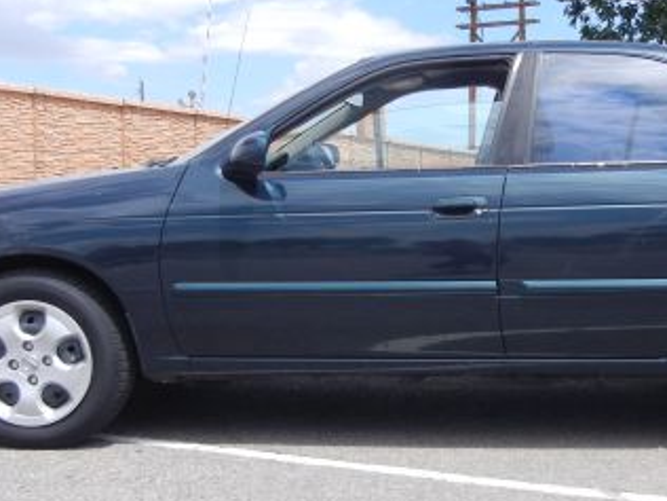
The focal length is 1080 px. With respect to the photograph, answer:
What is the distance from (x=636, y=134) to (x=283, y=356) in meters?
1.74

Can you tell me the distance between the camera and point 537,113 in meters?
4.49

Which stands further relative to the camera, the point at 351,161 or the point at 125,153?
the point at 125,153

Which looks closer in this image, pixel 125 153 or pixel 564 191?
pixel 564 191

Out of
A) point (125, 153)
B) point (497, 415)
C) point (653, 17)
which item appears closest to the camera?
point (497, 415)

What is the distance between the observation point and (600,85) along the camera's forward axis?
4.50 metres

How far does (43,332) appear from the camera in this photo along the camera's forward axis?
4666 mm

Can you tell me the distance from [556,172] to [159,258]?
1.67 m

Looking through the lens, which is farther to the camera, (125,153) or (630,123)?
(125,153)

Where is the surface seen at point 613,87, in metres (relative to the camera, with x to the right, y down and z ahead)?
(1.18, -0.69, 4.49)

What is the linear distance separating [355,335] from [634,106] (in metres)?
1.51

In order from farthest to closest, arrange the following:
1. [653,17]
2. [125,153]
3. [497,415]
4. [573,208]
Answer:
[125,153], [653,17], [497,415], [573,208]

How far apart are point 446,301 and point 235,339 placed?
0.90m

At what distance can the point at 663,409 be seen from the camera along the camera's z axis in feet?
17.2

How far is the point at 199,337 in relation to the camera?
460 centimetres

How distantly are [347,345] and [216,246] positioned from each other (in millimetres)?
674

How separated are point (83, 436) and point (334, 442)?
1057 mm

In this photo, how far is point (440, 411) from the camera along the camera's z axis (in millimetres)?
5303

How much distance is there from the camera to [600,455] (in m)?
4.42

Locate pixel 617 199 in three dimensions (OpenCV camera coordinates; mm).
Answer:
(1141, -205, 4261)

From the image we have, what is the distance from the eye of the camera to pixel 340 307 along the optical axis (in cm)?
444

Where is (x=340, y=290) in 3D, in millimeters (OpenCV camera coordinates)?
(33, 164, 4428)

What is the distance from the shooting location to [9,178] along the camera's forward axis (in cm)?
1490
